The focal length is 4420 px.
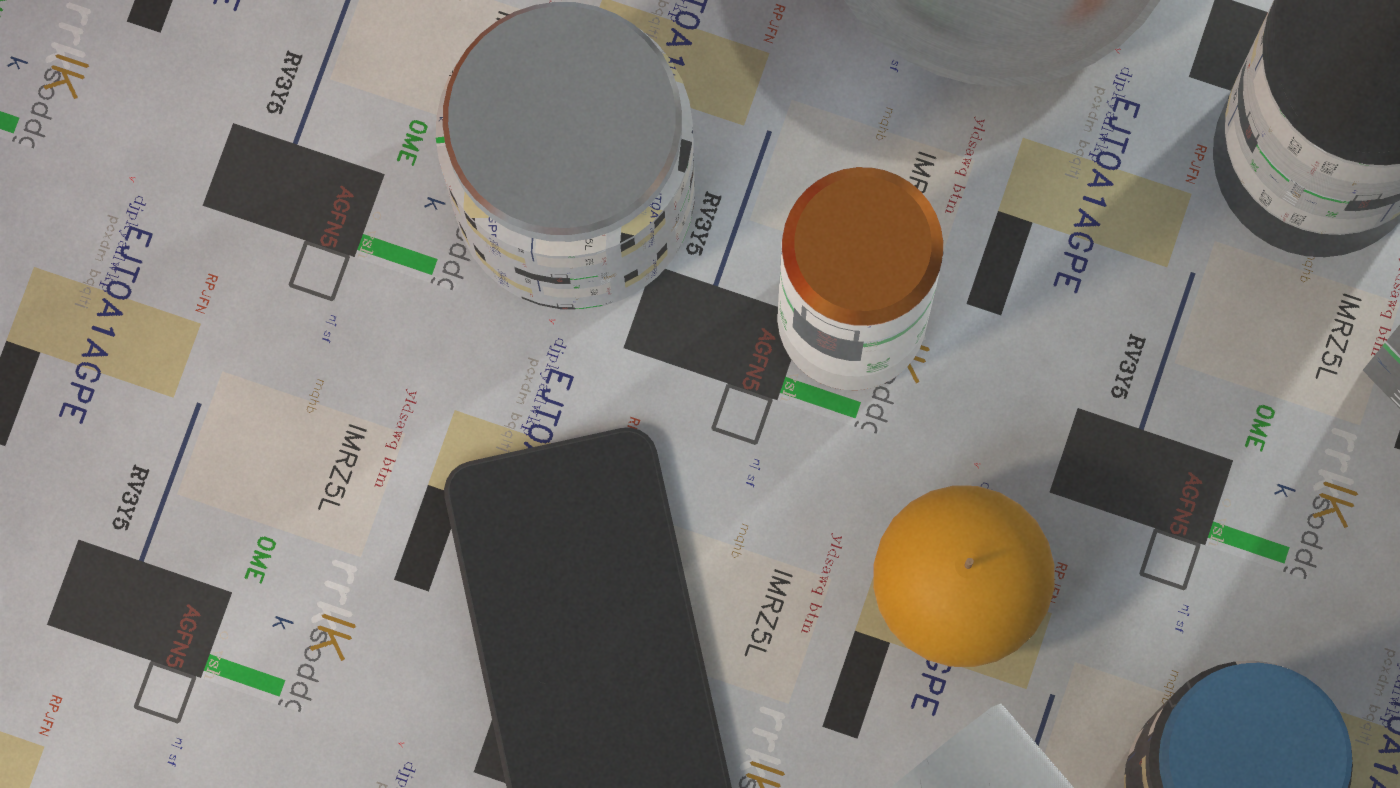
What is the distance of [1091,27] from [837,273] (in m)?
0.190

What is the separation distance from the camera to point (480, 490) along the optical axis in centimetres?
156.0

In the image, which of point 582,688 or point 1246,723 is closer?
point 1246,723

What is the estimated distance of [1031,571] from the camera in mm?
1511

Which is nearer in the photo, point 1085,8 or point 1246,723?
point 1246,723

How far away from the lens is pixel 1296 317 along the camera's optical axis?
1577mm

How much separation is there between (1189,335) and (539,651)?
25.7 cm

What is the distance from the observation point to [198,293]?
158.1 cm

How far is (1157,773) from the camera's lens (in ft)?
4.753

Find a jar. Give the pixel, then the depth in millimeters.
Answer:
[568, 155], 1464 millimeters

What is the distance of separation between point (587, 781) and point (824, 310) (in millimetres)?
206

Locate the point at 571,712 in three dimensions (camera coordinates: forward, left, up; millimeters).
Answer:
(1547, 45, -111)

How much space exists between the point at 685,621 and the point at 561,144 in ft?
0.620

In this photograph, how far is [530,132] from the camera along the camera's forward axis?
1465mm

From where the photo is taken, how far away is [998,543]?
59.34 inches

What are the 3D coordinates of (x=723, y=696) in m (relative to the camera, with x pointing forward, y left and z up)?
(1.555, -0.008, -0.106)

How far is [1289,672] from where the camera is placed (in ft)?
4.715
